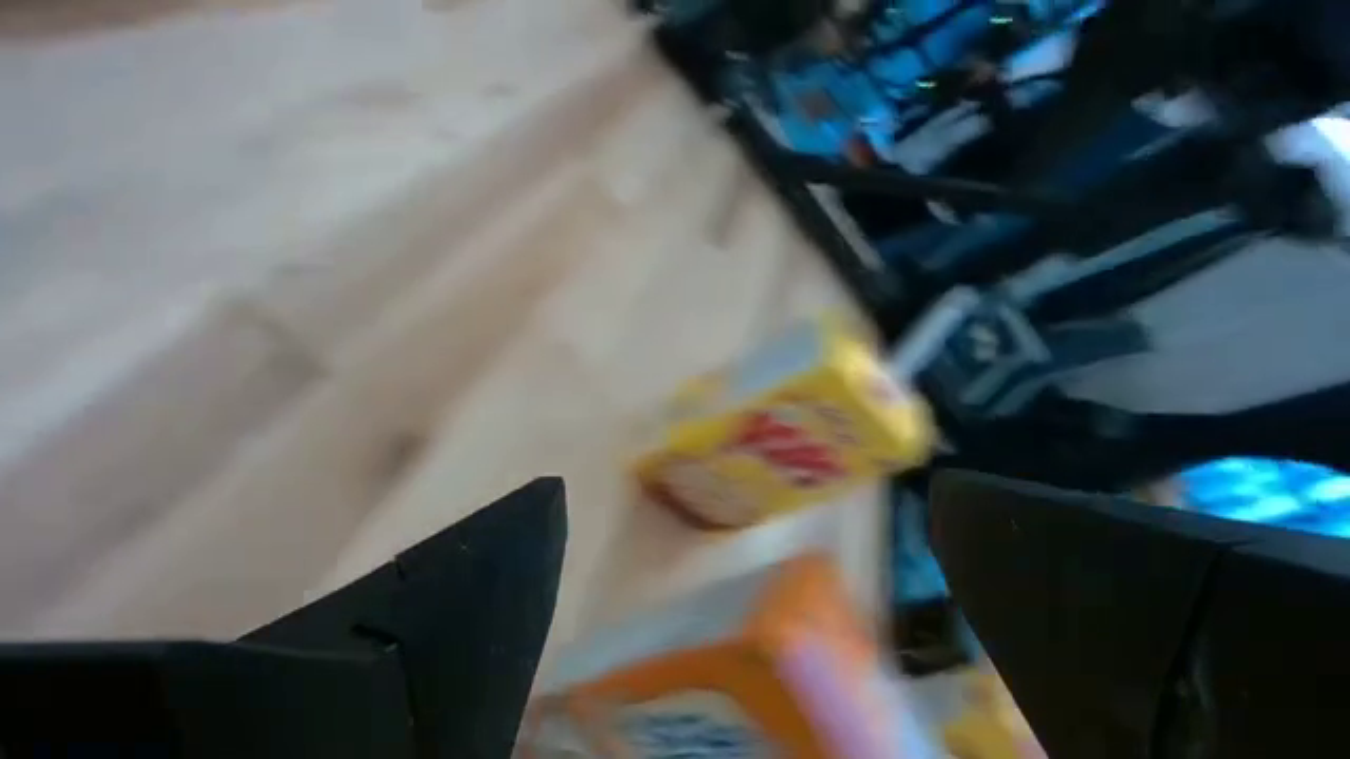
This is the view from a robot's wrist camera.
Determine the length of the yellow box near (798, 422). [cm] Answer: Around 12.9 centimeters.
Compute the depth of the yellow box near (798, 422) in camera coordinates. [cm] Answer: Around 30.2 centimeters.
